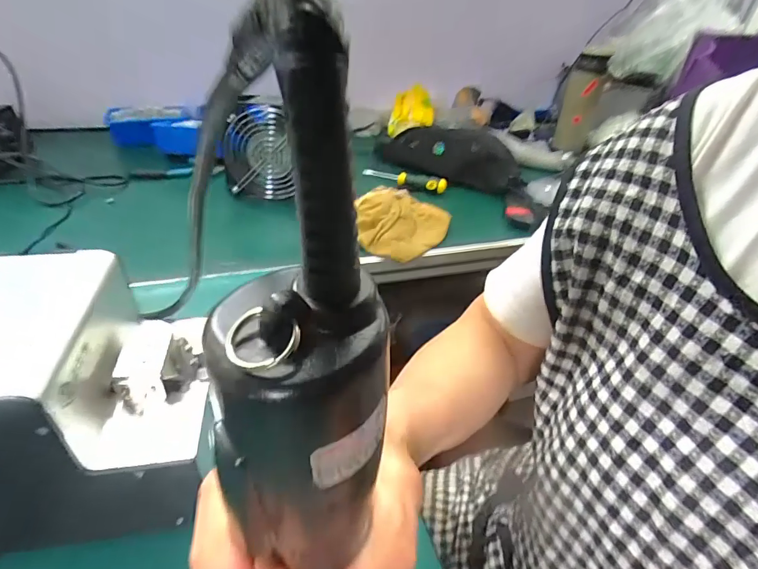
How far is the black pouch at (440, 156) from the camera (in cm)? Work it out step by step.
Edges: (377, 145), (520, 184)
Actual size across the line of sight ≈ 28.0 cm
Size in the image = √((520 - 377)² + (184 - 145)²) = 148 px
Focal length ≈ 420 px
Distance from the camera = focal length · actual size / size in the image = 420 · 28.0 / 148 = 79.5 cm
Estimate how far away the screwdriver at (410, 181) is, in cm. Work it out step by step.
Edges: (362, 172), (447, 187)
Actual size across the line of sight ≈ 15.4 cm
Size in the image = √((447 - 362)² + (187 - 172)²) = 86 px
Distance from the camera = focal length · actual size / size in the image = 420 · 15.4 / 86 = 75.2 cm
